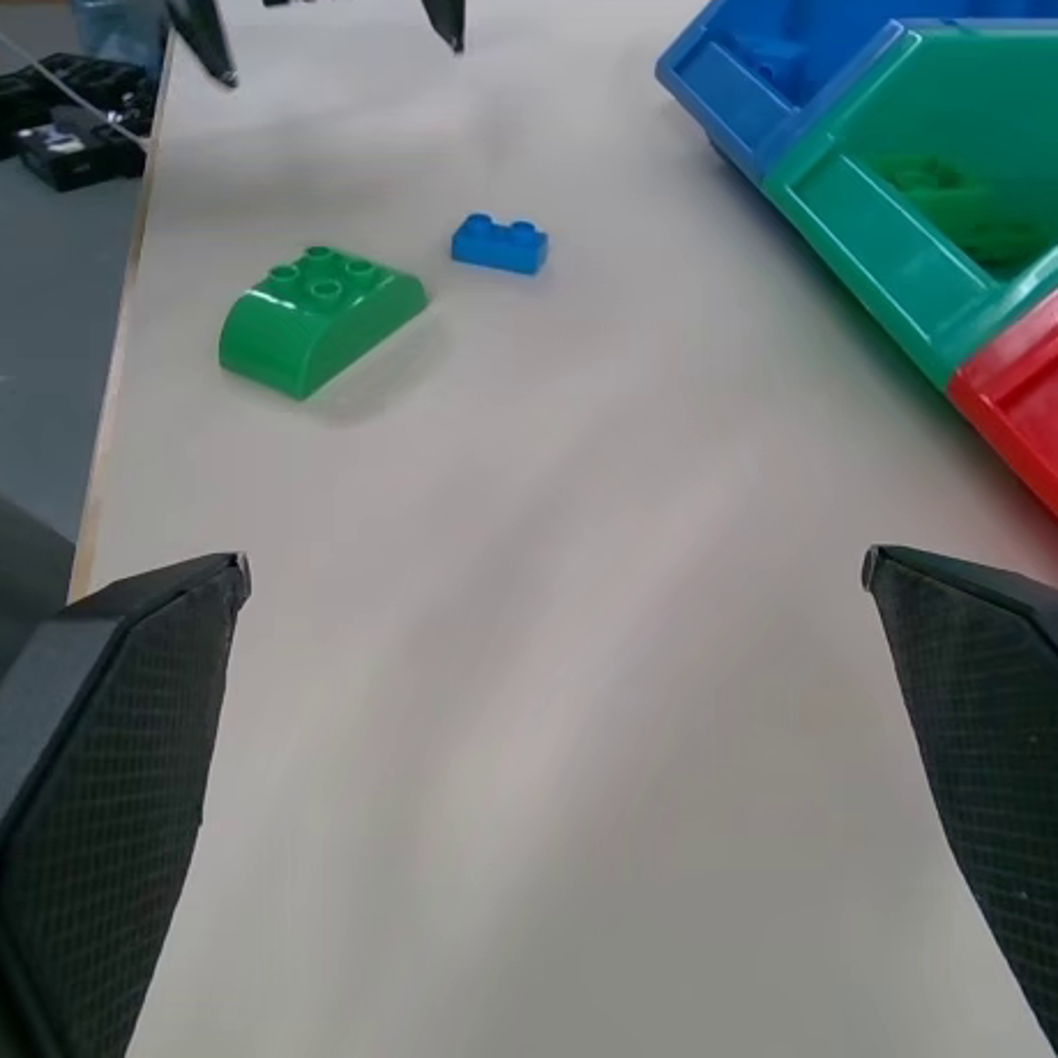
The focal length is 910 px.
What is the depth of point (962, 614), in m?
0.084
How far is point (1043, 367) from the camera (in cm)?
21.4
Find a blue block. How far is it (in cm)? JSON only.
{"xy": [515, 245], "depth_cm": 30.7}
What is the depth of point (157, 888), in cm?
7.5
